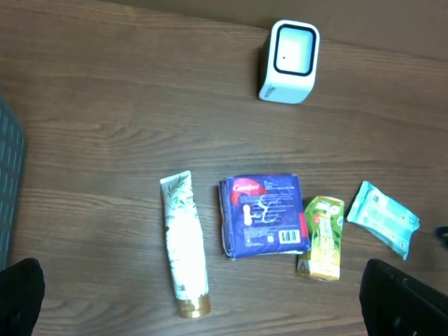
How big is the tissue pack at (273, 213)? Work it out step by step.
Real size ≈ 12.5 cm
Edge pixels: (223, 217), (303, 212)
Size in pixels = sqrt((303 - 223)^2 + (217 - 212)^2) = 80 px
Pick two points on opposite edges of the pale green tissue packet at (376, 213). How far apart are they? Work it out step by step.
Real size ≈ 12.4 cm
Edge pixels: (355, 199), (411, 237)
Size in pixels = sqrt((411 - 355)^2 + (237 - 199)^2) = 68 px
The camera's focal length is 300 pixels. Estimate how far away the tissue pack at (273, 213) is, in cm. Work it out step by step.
Distance from the camera = focal length * real size / size in pixels = 300 * 12.5 / 80 = 46.9 cm
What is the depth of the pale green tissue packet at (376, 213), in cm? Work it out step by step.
Distance from the camera = focal length * real size / size in pixels = 300 * 12.4 / 68 = 54.7 cm
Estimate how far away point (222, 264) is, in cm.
49.2
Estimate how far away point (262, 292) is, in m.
0.49
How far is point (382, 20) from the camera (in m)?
0.57
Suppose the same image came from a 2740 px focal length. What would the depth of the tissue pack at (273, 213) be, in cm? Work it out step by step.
Distance from the camera = focal length * real size / size in pixels = 2740 * 12.5 / 80 = 428.1 cm
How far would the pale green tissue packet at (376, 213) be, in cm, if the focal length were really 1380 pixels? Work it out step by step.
Distance from the camera = focal length * real size / size in pixels = 1380 * 12.4 / 68 = 251.6 cm
